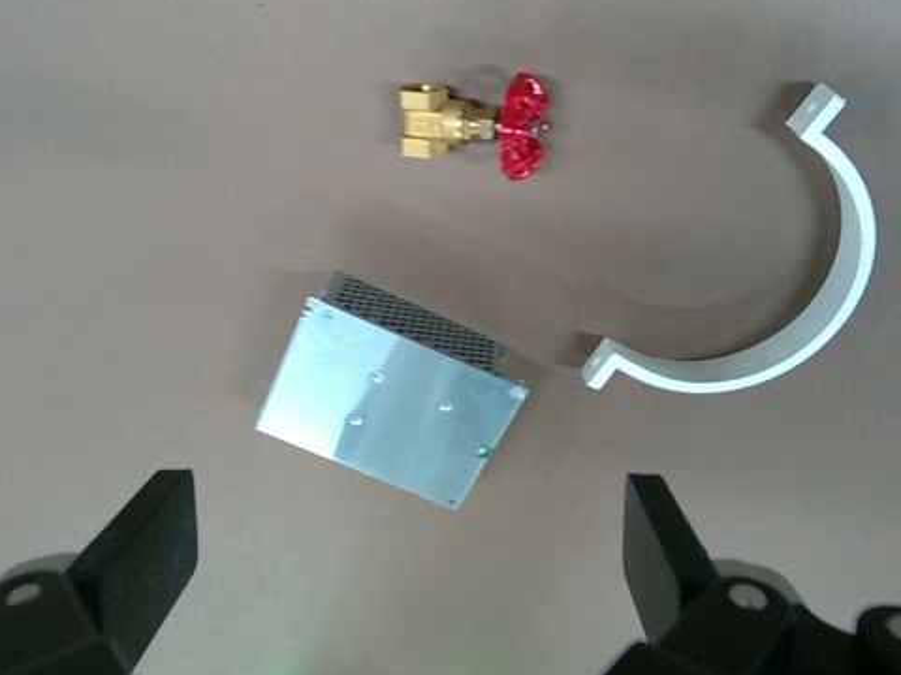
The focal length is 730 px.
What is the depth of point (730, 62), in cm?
36.3
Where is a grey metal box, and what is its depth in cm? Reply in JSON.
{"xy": [388, 390], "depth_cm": 40.6}
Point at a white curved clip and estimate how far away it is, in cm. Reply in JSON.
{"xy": [785, 350], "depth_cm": 40.1}
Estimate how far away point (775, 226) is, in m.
0.394
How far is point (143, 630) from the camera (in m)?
0.125
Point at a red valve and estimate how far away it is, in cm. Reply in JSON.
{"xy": [527, 102], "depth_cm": 34.0}
